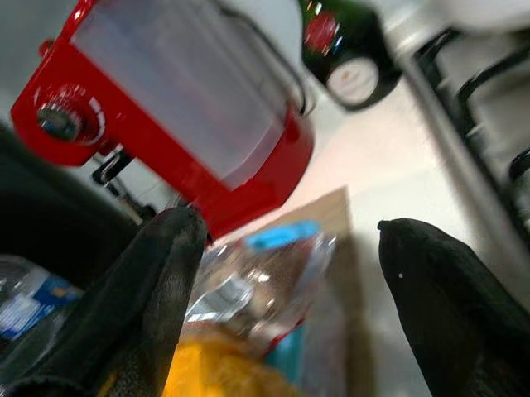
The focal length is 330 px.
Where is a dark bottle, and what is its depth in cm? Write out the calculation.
Position in the image: (344, 53)
Edges: (306, 64), (382, 33)
Size in the image = sqrt((382 - 306)^2 + (64 - 33)^2) = 82 px
Physical size: about 9.0 cm
Depth = focal length * physical size / size in the image = 330 * 9.0 / 82 = 36.2 cm
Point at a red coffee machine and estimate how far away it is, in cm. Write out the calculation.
Position in the image: (159, 80)
Edges: (51, 43), (307, 163)
Size in the image = sqrt((307 - 51)^2 + (163 - 43)^2) = 283 px
Physical size: about 29.4 cm
Depth = focal length * physical size / size in the image = 330 * 29.4 / 283 = 34.3 cm
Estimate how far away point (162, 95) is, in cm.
33.4
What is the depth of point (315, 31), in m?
0.364
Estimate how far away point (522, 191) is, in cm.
19.2
